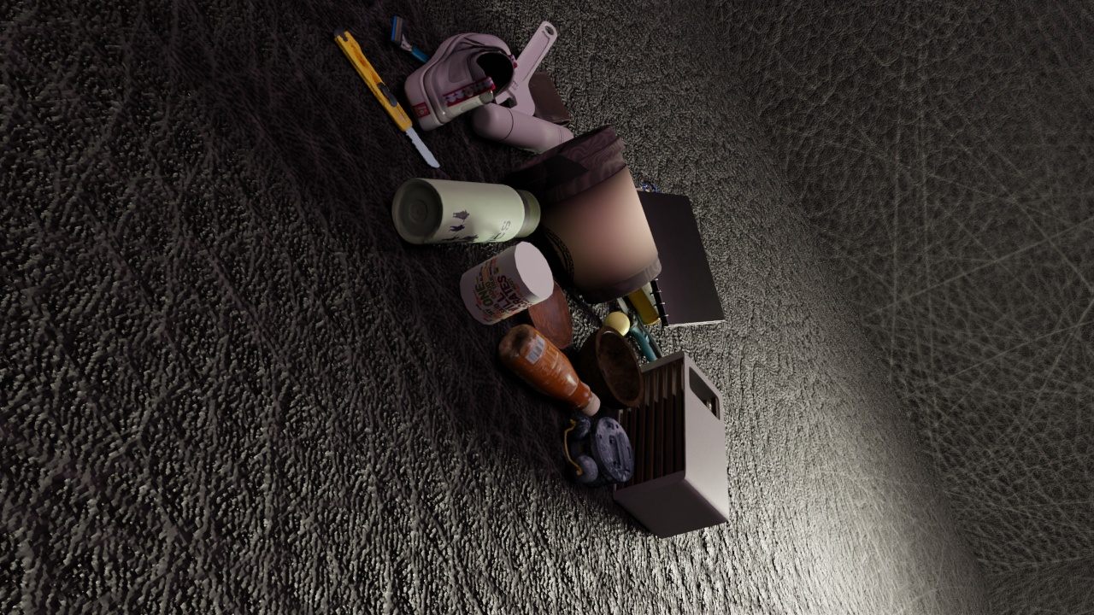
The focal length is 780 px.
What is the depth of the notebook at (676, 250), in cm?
130.3
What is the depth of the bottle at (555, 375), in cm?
100.6
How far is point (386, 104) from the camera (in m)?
0.974
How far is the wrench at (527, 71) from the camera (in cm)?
130.6
